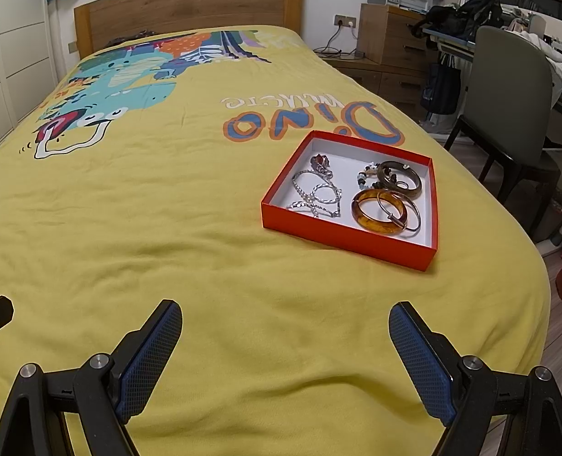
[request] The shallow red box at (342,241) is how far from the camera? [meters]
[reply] The shallow red box at (342,241) sits about 0.304 meters away.
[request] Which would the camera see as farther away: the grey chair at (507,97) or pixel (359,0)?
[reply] Farther: pixel (359,0)
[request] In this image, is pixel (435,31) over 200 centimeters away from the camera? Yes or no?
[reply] No
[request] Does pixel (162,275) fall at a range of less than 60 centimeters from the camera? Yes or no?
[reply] Yes
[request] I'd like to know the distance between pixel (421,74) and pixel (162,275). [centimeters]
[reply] Roughly 202.1 centimeters in a straight line.
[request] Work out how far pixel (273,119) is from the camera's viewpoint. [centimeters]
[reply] Around 53.5 centimeters.
